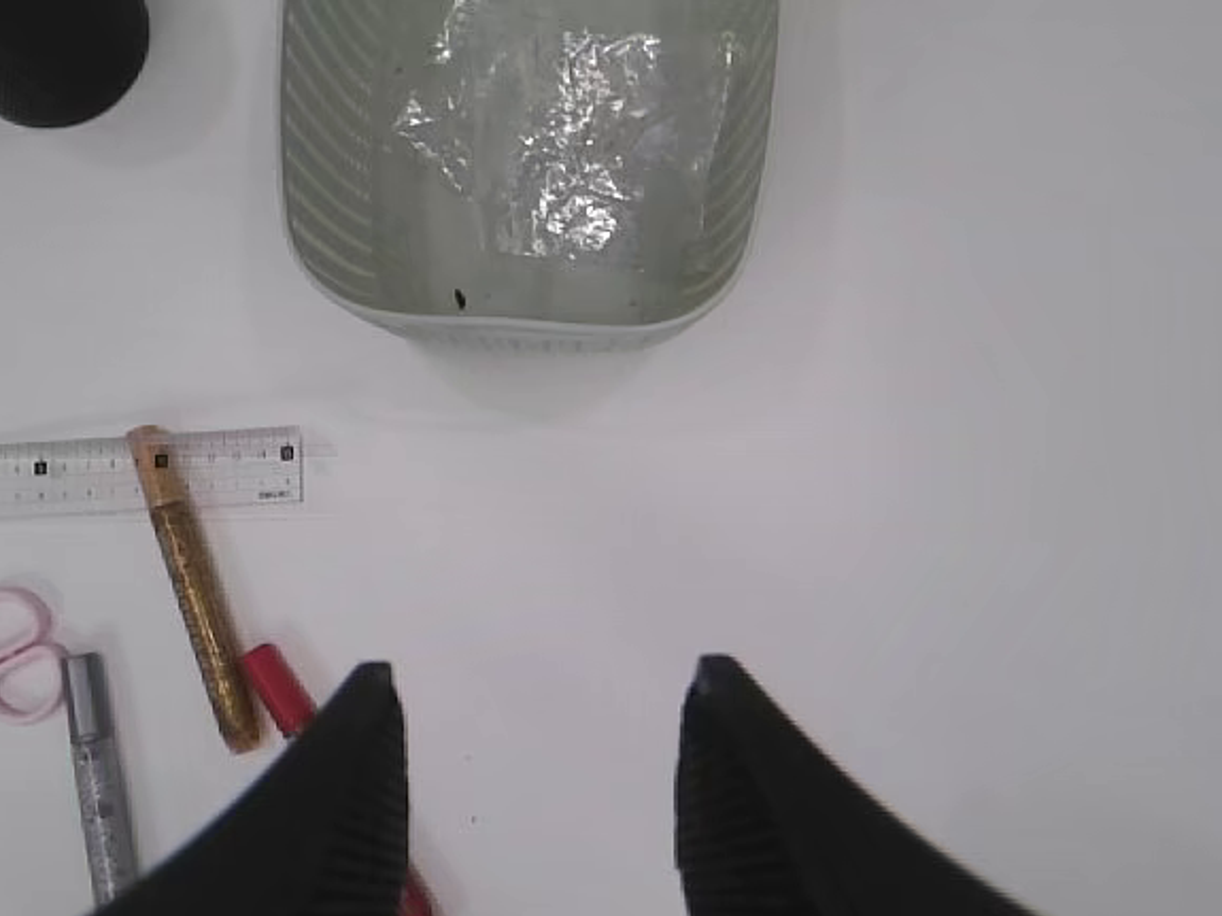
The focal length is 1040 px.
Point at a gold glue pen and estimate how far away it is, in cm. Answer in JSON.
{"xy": [181, 536], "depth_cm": 39.7}
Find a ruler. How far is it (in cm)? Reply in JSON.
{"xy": [256, 466], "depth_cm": 41.1}
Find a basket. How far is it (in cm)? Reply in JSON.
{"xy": [383, 234], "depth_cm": 41.4}
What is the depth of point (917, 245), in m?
0.411
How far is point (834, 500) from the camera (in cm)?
40.4
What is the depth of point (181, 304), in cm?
42.1
